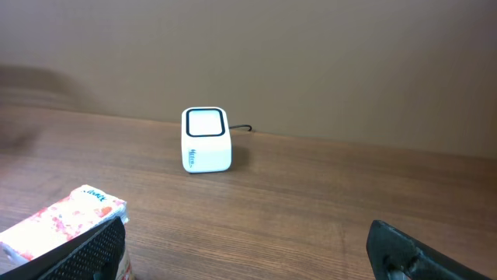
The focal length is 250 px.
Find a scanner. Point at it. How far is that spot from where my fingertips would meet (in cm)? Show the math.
Where the fingertips would meet: pixel (245, 231), depth: about 9.5 cm
Scanner: pixel (206, 139), depth: about 45.2 cm
Ahead = object depth - fingertip depth = 45.2 - 9.5 = 35.7 cm
Right of the fingertips: about -7.0 cm
Down from the fingertips: about -3.4 cm
Straight-line distance = sqrt(ahead^2 + right^2 + down^2) = sqrt(35.7^2 + (-7.0)^2 + (-3.4)^2) = 36.5 cm
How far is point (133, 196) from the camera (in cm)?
39.9
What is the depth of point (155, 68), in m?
0.627
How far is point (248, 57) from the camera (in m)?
0.569
